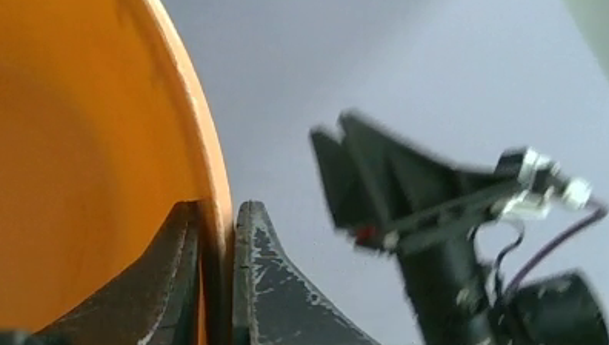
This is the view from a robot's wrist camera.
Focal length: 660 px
Question: What distance is the surface at [111, 164] from the camera at, in meters? Roughly is fine.
Answer: 0.18 m

Question: Where along the depth axis is the surface at [329, 197], counting from the camera, in meters? Roughly is fine.
Answer: 0.54 m

Question: Given the surface at [551, 253] and the surface at [262, 298], return the one closer to the camera.
Answer: the surface at [262, 298]

Question: From where this photo was taken, how far away is the surface at [557, 80], in meters? Roughly is fine.
Answer: 0.86 m

